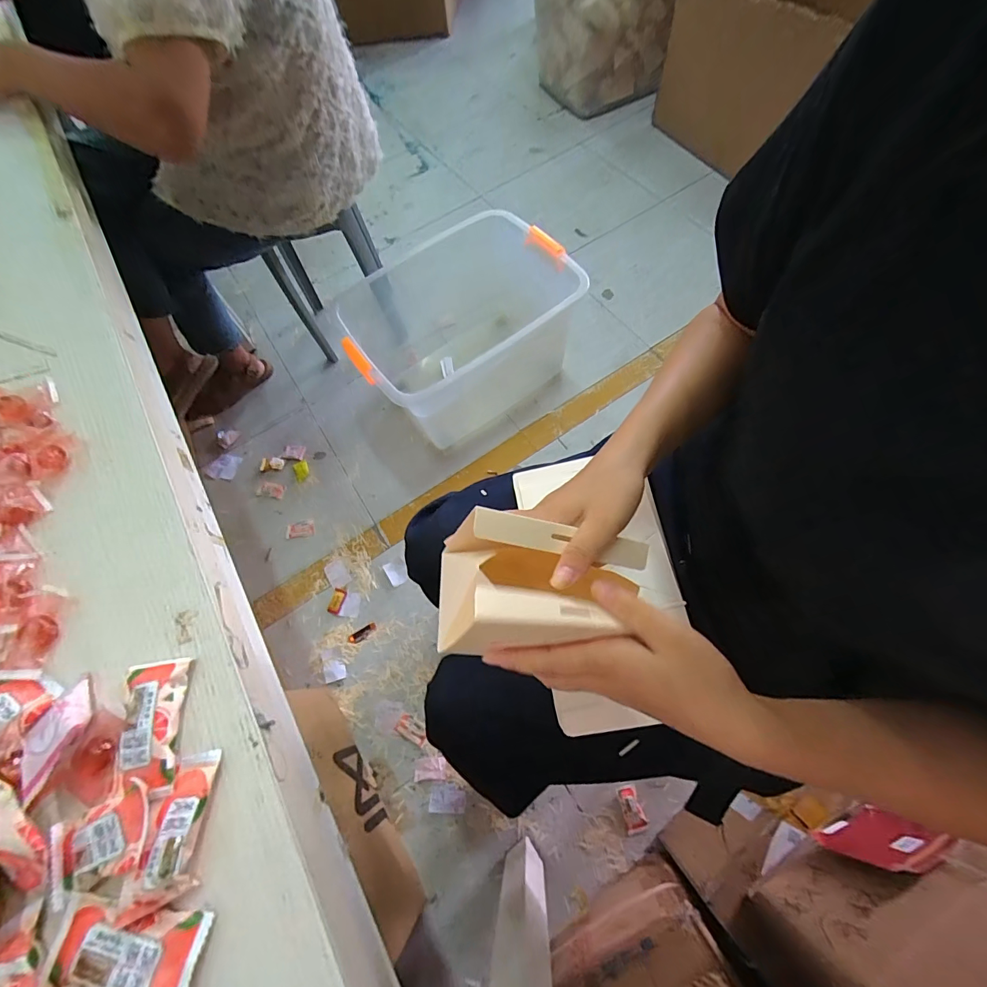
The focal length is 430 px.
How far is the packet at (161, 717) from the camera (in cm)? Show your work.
Edges: (176, 658), (152, 793)
True size ≈ 7.9 cm
Size in pixels = √((176 − 152)² + (793 − 658)²) = 137 px
Distance from the camera = focal length × true size / size in pixels = 430 × 7.9 / 137 = 24.8 cm
